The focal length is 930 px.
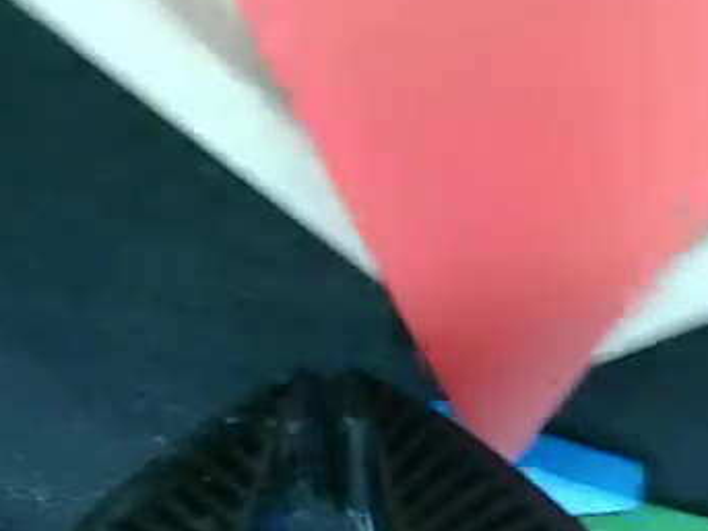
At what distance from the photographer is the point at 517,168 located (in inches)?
4.03

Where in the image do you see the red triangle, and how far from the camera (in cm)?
(496, 100), 9.7 cm

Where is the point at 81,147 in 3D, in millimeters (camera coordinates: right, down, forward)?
(-34, -15, 119)

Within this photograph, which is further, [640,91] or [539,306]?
[539,306]

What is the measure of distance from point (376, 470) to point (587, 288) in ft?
0.108

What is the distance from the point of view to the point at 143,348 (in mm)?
150

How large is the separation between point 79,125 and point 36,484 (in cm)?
10.3

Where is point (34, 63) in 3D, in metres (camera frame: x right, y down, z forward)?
(-0.037, -0.024, 0.111)

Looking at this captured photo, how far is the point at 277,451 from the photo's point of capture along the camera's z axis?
0.372 feet

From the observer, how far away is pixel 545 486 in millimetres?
144

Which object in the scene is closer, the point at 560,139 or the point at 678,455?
the point at 560,139

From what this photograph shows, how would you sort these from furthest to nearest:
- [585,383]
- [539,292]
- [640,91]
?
[585,383], [539,292], [640,91]

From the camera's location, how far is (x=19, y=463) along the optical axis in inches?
7.40

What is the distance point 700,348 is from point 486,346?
0.029m

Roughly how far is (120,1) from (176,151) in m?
0.024

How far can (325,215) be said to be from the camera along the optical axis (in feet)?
0.378

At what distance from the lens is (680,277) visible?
110 mm

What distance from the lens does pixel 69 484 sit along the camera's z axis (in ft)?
0.624
